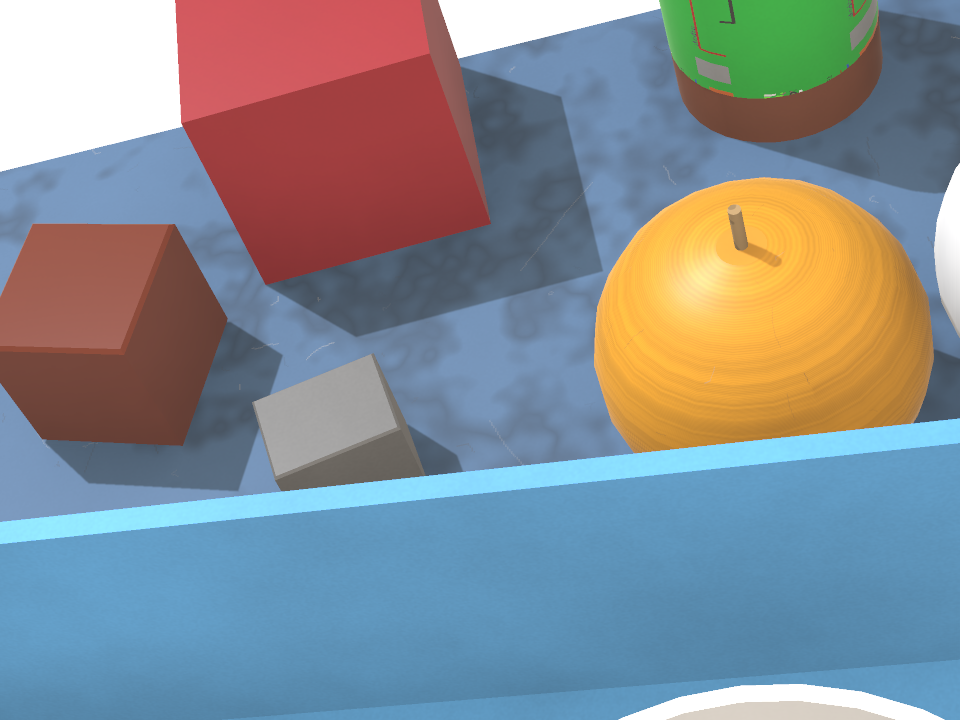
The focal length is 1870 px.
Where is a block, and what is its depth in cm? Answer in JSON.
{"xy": [337, 430], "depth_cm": 38.7}
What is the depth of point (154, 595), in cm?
34.0
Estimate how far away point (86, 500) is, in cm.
42.7
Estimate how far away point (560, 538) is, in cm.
32.0
